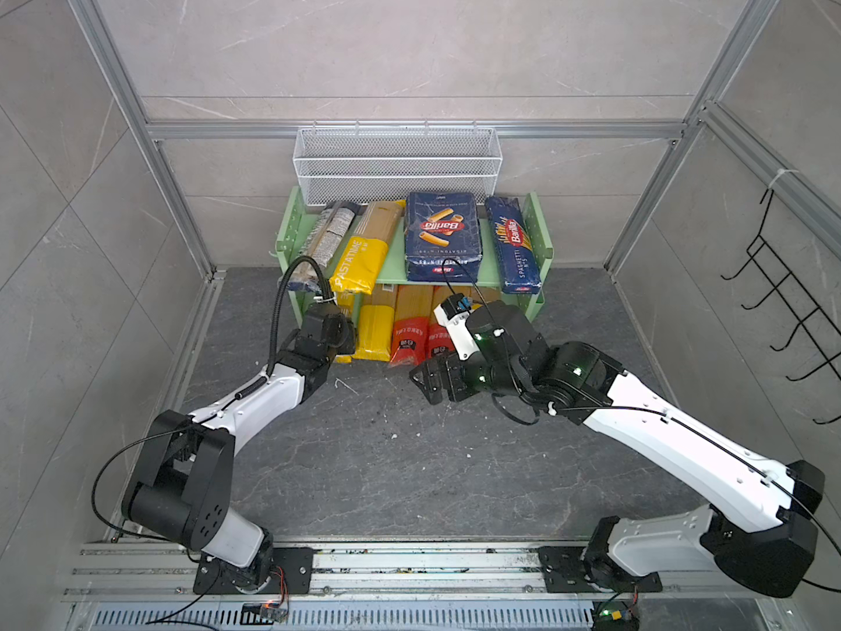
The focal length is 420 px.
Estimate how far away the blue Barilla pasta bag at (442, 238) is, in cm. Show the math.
Actual span ≈ 14.7 cm
Opposite edges: (403, 238), (480, 238)
Apparent span = 480 − 403 = 77 px
Depth = focal length × actual span / apparent span = 420 × 14.7 / 77 = 80.2 cm
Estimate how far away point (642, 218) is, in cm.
110.2
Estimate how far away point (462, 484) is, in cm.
84.9
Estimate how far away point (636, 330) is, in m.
1.15
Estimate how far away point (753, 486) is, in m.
0.40
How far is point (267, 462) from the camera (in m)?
0.88
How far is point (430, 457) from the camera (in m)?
0.89
